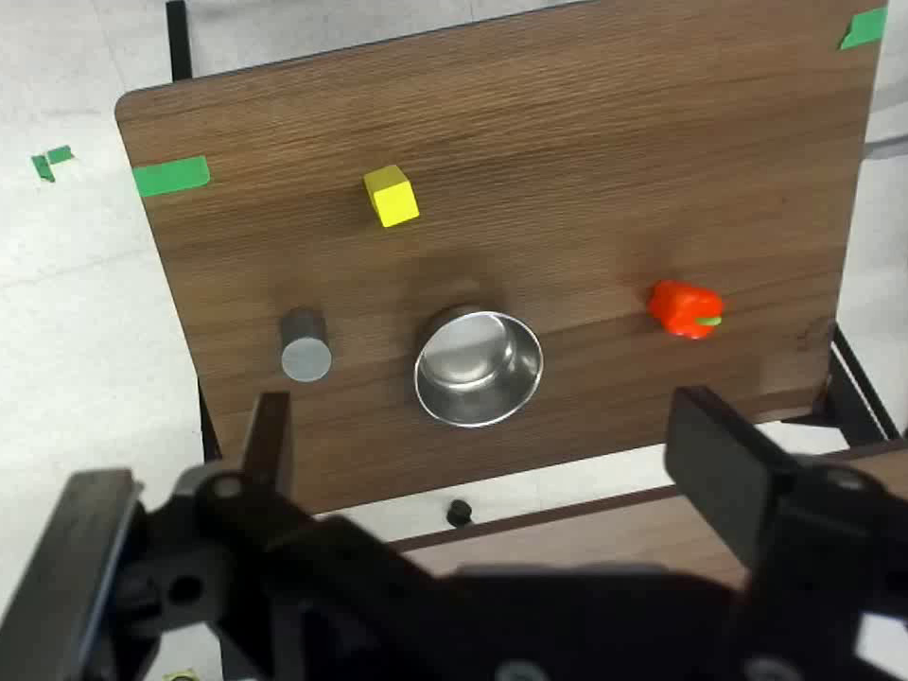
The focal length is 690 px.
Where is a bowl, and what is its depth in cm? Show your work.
Location: (477, 370)
Edge pixels: (414, 369), (542, 369)
Size in the image = 542 - 414 = 128 px
True size ≈ 12.4 cm
Depth = focal length * true size / size in the image = 690 * 12.4 / 128 = 66.8 cm
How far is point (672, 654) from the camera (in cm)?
8.2
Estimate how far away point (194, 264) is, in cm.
60.5
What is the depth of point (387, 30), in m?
1.17
